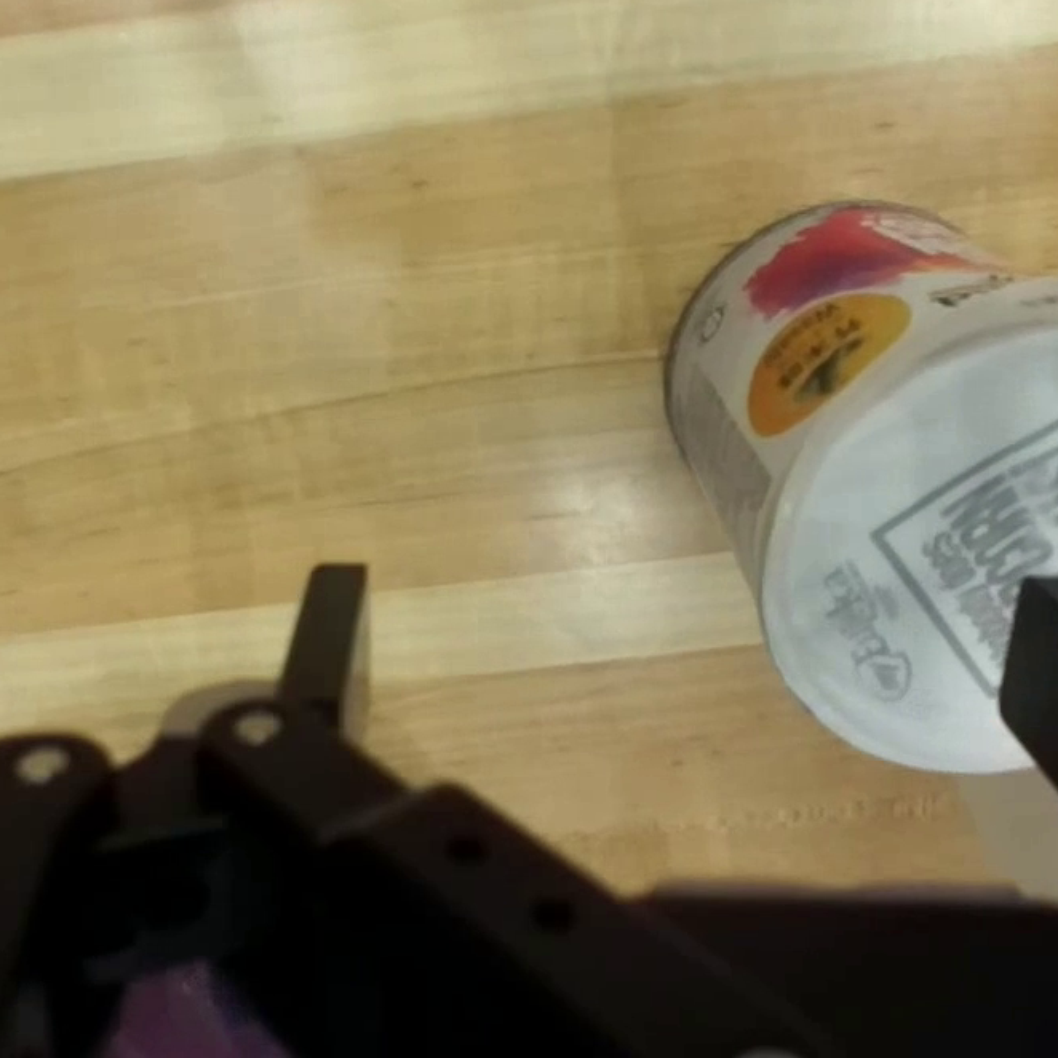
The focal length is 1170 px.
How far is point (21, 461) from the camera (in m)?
0.264
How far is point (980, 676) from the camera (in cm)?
18.0
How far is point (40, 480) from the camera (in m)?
0.267
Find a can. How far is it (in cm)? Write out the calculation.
Pixel: (958, 424)
Endpoints: (913, 764), (1052, 278)
Size in pixels = sqrt((1052 - 913)^2 + (764 - 278)^2) = 505 px
Real size: about 7.7 cm
Depth = focal length * real size / size in pixels = 1170 * 7.7 / 505 = 17.8 cm
